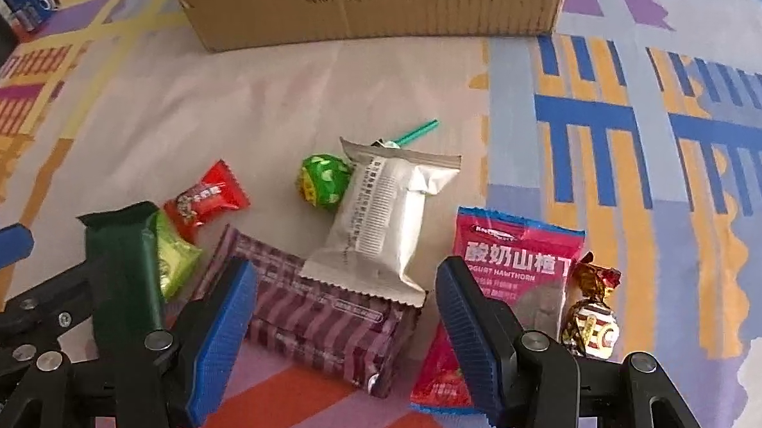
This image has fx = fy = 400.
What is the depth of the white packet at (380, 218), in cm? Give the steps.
True span ≈ 5.7 cm
Endpoints: (360, 292), (399, 149)
Span in pixels = √((399 − 360)² + (292 − 149)²) = 148 px
Depth = focal length × true span ÷ span in pixels = 400 × 5.7 ÷ 148 = 15.4 cm
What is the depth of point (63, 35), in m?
0.354
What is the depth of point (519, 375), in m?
0.067
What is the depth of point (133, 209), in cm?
16.3
